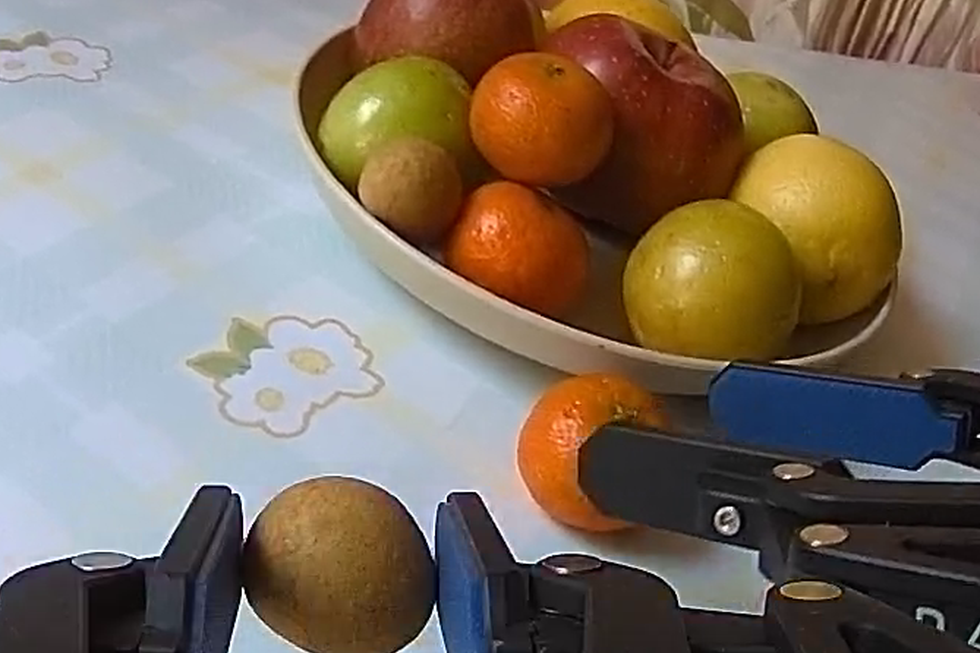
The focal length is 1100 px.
- What's the grasp width for the small brown fruit seen at (x=413, y=186)?
- Just about 26 mm.
- Hey, which is nearer the camera, the small brown fruit seen at (x=413, y=186) or the kiwi seen at (x=333, y=562)?
- the kiwi
- In this picture, how far from the camera is the bowl?
- Depth: 251 mm.
